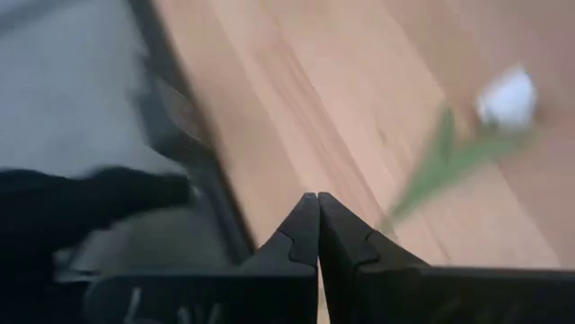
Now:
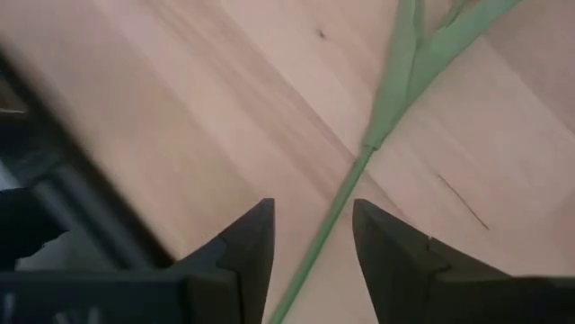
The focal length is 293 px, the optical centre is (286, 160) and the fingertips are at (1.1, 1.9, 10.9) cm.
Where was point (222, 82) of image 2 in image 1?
[314, 151]
